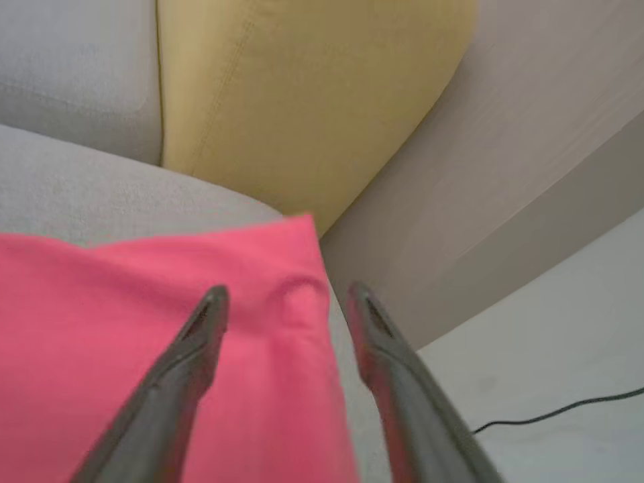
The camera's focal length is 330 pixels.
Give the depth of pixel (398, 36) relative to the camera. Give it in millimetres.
389 millimetres
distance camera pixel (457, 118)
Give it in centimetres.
48.0 centimetres
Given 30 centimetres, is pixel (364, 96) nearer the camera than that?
No
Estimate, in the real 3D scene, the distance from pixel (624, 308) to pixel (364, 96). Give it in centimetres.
37.6 centimetres
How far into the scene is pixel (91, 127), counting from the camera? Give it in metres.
0.388 metres
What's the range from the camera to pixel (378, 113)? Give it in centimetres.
45.3 centimetres
